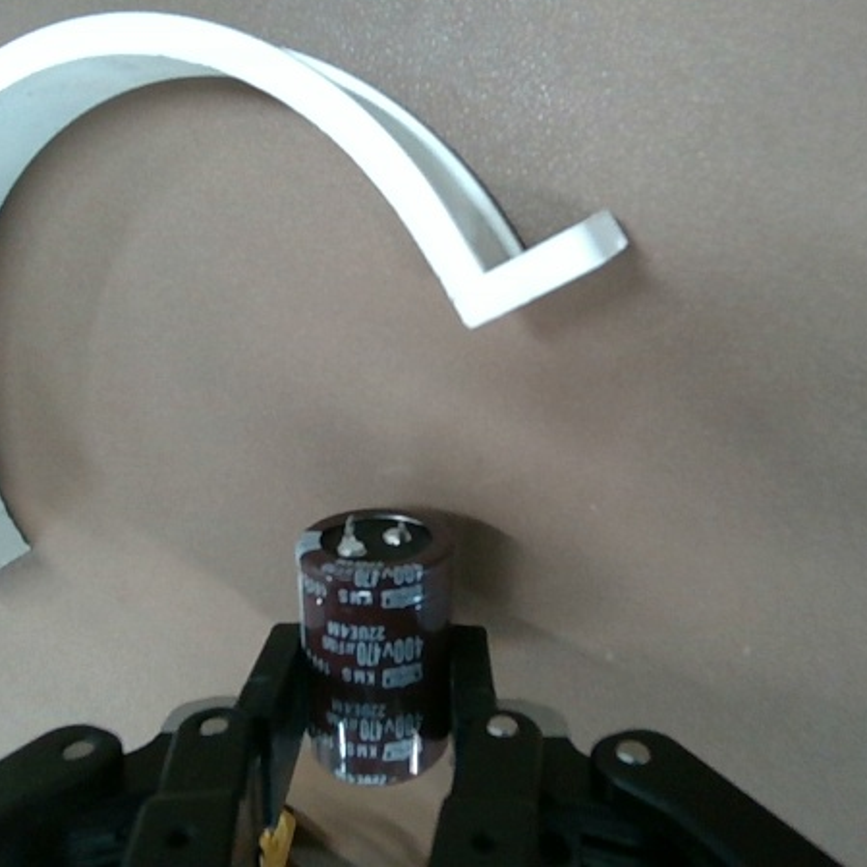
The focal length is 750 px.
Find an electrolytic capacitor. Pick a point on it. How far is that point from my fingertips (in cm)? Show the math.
Where the fingertips would meet: at (376, 694), depth ≈ 16.4 cm
Electrolytic capacitor: at (373, 642), depth ≈ 13.4 cm
Ahead = object depth - fingertip depth = 13.4 - 16.4 = -3.0 cm
Right of the fingertips ≈ 0.1 cm
Down from the fingertips ≈ -2.1 cm
Distance = sqrt(ahead^2 + right^2 + down^2) = sqrt((-3.0)^2 + 0.1^2 + (-2.1)^2) = 3.7 cm
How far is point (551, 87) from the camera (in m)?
0.13
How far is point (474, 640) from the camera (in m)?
0.15
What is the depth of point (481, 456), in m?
0.16
